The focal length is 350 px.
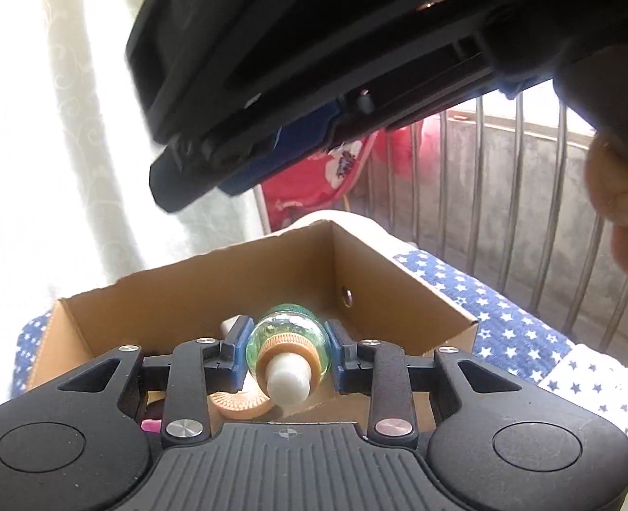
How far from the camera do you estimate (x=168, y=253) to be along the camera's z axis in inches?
38.75

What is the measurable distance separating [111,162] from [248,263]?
2.137 feet

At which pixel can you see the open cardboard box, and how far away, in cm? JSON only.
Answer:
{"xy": [383, 263], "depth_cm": 31.3}

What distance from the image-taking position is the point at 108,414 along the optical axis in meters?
0.06

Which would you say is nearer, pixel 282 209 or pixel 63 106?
pixel 63 106

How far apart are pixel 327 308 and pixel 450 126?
3.030 ft

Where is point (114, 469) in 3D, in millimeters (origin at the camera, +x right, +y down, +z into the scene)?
(-33, 37, 45)

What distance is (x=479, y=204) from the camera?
109.8cm

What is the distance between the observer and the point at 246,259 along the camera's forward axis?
15.08 inches

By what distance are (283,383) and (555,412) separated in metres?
0.08

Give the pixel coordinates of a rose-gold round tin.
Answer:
[239,404]

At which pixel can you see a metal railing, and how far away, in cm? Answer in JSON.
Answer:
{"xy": [516, 168], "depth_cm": 92.1}

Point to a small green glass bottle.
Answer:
(289, 331)

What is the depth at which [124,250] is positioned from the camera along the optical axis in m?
0.89

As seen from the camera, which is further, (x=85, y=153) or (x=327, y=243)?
(x=85, y=153)

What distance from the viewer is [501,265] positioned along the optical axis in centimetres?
110.1

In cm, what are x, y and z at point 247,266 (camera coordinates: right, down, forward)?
(-7.3, 1.3, 38.7)

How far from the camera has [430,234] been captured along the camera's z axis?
1347mm

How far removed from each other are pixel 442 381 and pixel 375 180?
1.44 m

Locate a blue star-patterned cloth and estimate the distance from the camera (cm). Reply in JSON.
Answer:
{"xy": [501, 324], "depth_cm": 37.0}

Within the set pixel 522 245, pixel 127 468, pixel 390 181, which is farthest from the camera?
pixel 390 181

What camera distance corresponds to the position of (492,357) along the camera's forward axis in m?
0.33
